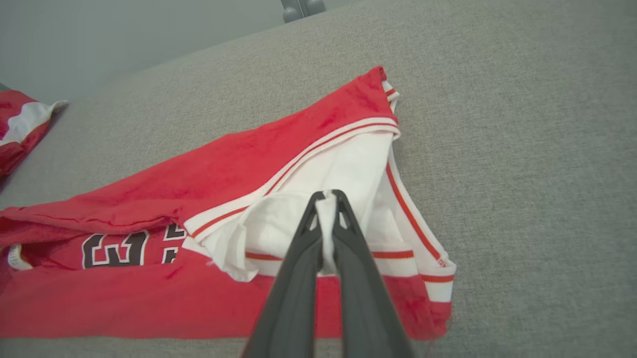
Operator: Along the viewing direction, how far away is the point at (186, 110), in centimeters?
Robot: I'd say 28.1cm.
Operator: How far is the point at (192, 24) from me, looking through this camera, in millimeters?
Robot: 615mm.
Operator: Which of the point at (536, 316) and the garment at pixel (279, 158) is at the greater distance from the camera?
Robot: The garment at pixel (279, 158) is further away.
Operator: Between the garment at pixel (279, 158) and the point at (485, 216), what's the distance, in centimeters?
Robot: Just about 14.2cm.
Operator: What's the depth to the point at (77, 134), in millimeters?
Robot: Its depth is about 344mm.
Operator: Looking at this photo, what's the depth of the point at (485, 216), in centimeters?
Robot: Roughly 14.6cm from the viewpoint.
